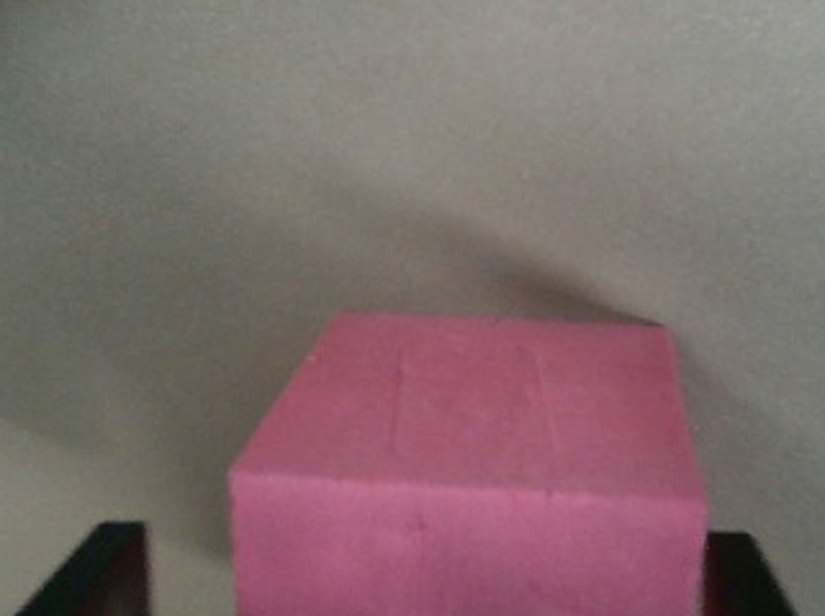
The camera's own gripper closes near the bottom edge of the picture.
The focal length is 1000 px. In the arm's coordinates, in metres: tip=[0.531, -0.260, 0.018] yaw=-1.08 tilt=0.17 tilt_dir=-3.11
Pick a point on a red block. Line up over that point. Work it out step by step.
Red block: pixel (466, 573)
Going straight down, the gripper lands at: (426, 587)
Gap right in the picture ≈ 0.011 m
Gap up in the picture ≈ 0.026 m
Picture right, in the arm's axes = (cos(yaw), sin(yaw)) = (cos(-1.08), sin(-1.08)) = (0.471, -0.882)
Picture up, in the arm's axes = (-sin(yaw), cos(yaw)) = (0.882, 0.471)
Move = gap right × picture right + gap up × picture up = 0.011 × (0.471, -0.882) + 0.026 × (0.882, 0.471) = (0.028, 0.003) m
Target = tip + move = (0.531, -0.260) + (0.028, 0.003) = (0.559, -0.257) m
Distance to move = √(0.028² + 0.003²) = 0.028 m
Lined up already (within 0.02 m)? 0.028 ≥ 0.02, so no
